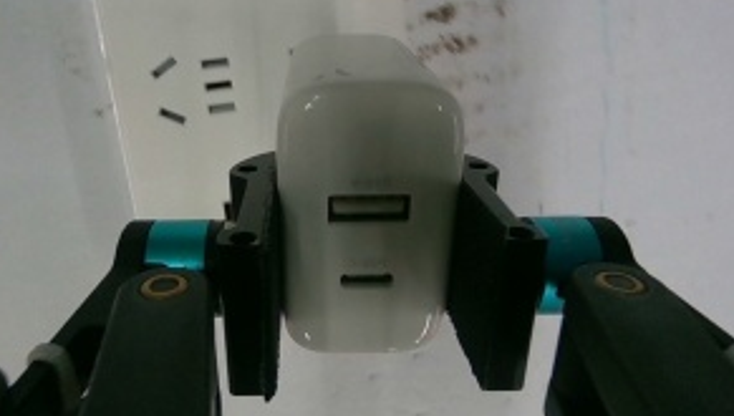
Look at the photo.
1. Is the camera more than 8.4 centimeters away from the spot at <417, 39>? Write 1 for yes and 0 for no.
1
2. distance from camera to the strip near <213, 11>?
Roughly 14.7 centimeters
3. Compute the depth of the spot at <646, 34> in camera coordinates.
Roughly 20.9 centimeters
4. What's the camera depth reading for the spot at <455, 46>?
Roughly 19.4 centimeters
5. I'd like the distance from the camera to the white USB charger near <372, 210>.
Roughly 9.4 centimeters
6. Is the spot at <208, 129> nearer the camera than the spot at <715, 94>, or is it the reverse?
The spot at <208, 129>
